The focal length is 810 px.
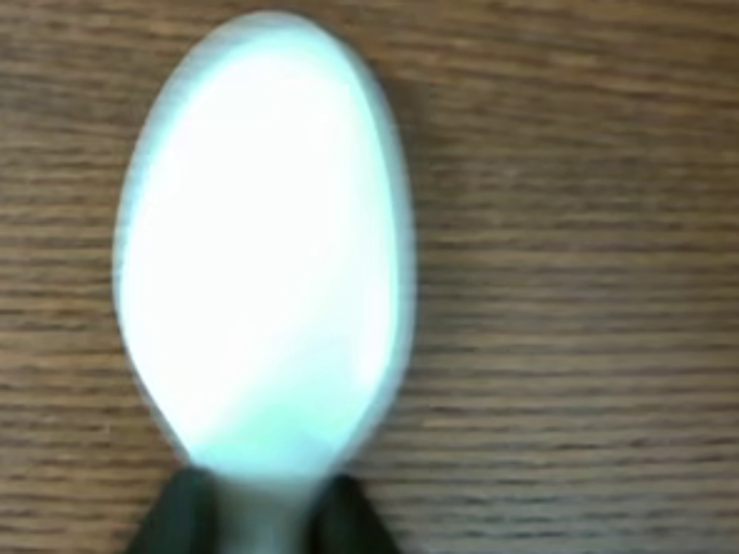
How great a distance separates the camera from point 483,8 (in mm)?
101

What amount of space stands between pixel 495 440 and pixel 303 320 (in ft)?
0.105

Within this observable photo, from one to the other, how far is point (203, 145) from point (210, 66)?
1.1 centimetres

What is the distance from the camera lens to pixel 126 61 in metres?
0.092

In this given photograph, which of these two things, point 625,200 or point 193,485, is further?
point 625,200

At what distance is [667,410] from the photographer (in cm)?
11.2

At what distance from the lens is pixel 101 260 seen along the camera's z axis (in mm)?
94

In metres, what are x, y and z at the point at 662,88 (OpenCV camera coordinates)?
(0.037, -0.024, 0.107)

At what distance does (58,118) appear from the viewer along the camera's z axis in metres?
0.091

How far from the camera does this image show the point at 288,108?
0.293 ft

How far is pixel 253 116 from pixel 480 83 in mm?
30

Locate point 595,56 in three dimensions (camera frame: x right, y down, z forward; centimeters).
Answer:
(2.8, -2.8, 10.5)

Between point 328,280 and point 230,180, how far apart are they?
0.016m

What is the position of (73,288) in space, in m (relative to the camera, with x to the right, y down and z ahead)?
(-0.035, 0.001, 0.094)

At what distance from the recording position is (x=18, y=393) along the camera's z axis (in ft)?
0.307

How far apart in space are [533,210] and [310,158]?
31 mm

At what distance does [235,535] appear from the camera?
0.091 meters

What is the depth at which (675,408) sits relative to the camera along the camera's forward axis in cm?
11.2

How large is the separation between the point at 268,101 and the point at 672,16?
55 mm
